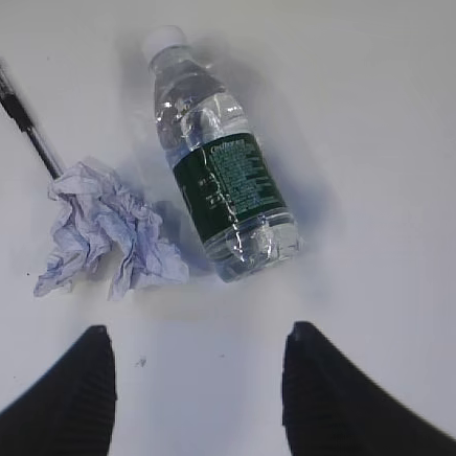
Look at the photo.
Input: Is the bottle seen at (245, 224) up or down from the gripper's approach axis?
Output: Down.
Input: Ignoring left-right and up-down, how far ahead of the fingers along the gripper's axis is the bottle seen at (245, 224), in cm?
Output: Approx. 18.1 cm.
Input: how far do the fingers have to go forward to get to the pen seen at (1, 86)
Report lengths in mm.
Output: Approx. 314 mm.
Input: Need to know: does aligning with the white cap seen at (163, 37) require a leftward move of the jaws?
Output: Yes.
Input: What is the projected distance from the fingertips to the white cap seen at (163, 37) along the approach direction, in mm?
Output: Approx. 274 mm.
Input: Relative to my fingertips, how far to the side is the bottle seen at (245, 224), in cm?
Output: 3.3 cm right.
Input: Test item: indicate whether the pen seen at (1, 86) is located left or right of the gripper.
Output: Left.
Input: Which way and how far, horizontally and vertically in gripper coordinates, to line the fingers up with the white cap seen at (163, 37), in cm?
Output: 1.6 cm left / 4.9 cm up.
